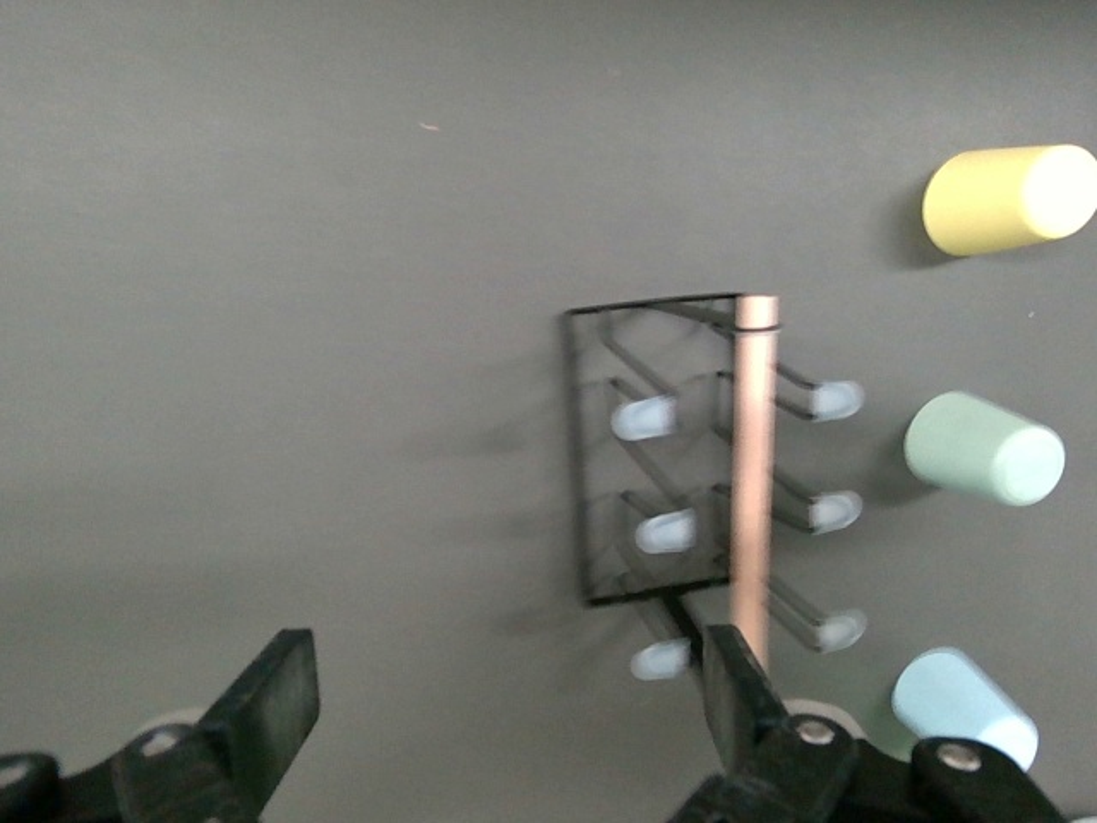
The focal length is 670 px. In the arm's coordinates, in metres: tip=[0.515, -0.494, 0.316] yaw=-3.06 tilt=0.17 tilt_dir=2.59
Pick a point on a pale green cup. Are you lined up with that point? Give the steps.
Pale green cup: pixel (969, 444)
Spot straight below the gripper: (478, 423)
Error right in the image ≈ 0.348 m
Error up in the image ≈ -0.019 m
Image right, in the arm's axes = (cos(yaw), sin(yaw)) = (cos(-3.06), sin(-3.06)) = (-0.997, -0.082)
Image up, in the arm's axes = (-sin(yaw), cos(yaw)) = (0.082, -0.997)
Move = error right · image right + error up · image up = 0.348 · (-0.997, -0.082) + (-0.019) · (0.082, -0.997) = (-0.349, -0.010) m
Goal = tip + move = (0.515, -0.494) + (-0.349, -0.010) = (0.166, -0.504) m
Length of the move = √((-0.349)² + (-0.010)²) = 0.349 m
Lined up (within 0.02 m)? 0.349 ≥ 0.02, so no
